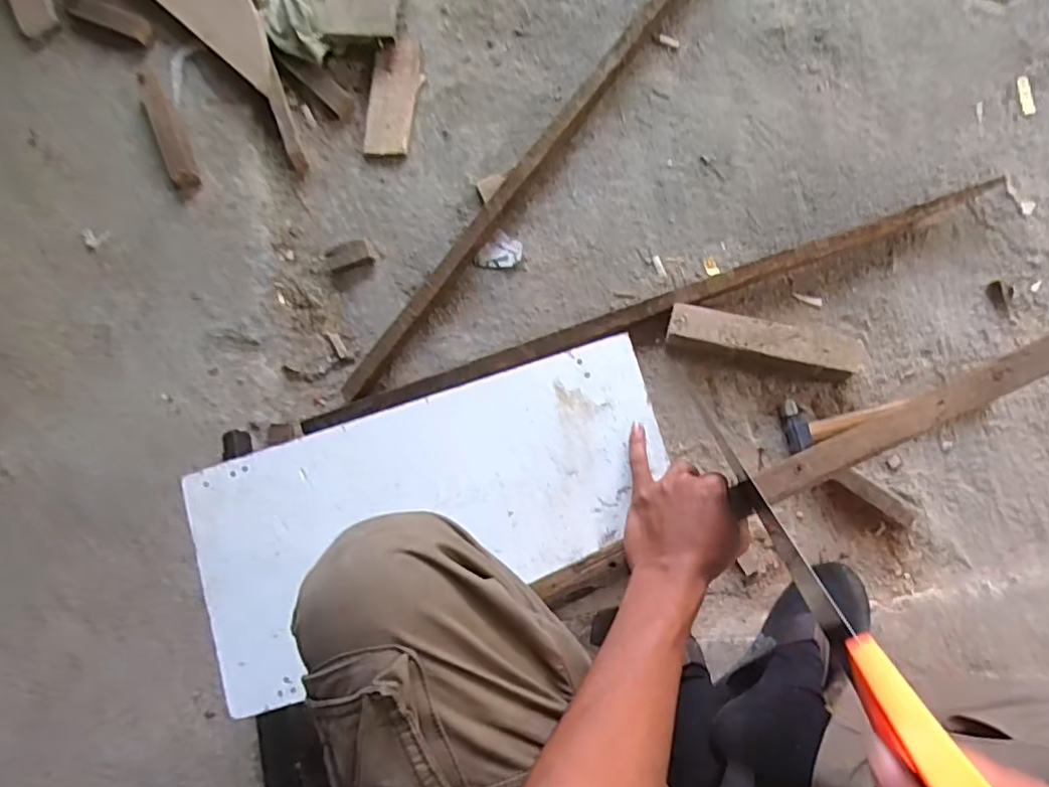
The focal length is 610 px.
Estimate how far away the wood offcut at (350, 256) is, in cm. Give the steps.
Opposite edges: (325, 263), (374, 248)
Actual size ≈ 7.1 cm
Apparent size = √((374 − 325)² + (263 − 248)²) = 51 px
Distance from the camera = focal length × actual size / apparent size = 610 × 7.1 / 51 = 84.9 cm
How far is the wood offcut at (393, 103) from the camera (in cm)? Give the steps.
Opposite edges: (405, 34), (385, 158)
Actual size ≈ 18.2 cm
Apparent size = √((405 − 385)² + (158 − 34)²) = 126 px
Distance from the camera = focal length × actual size / apparent size = 610 × 18.2 / 126 = 88.1 cm
